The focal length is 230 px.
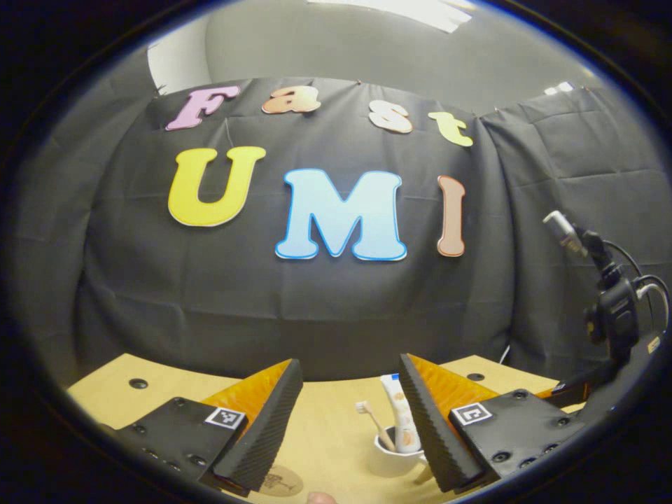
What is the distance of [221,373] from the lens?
0.59m

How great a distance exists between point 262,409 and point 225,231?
2.308 feet

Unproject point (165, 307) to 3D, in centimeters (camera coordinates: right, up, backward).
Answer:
(-59.4, -21.1, -58.9)

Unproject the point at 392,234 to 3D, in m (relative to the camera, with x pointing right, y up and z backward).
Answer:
(0.202, 0.071, -0.785)

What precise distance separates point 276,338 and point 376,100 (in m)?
1.25

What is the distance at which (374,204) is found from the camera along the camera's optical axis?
0.78 metres

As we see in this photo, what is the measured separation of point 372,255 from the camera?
76.1 centimetres

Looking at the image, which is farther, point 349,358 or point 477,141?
point 477,141

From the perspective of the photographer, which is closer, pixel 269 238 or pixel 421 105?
pixel 269 238

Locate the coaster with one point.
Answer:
(278,481)

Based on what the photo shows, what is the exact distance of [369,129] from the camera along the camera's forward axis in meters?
0.83

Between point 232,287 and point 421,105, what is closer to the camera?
point 232,287

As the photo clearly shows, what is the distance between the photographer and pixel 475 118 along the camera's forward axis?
3.284ft

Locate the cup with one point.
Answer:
(390, 458)

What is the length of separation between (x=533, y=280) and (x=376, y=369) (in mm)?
830

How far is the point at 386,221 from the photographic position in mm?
786

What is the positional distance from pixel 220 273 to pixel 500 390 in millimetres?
910

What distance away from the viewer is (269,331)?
25.88 inches

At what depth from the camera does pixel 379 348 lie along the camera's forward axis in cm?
71.2
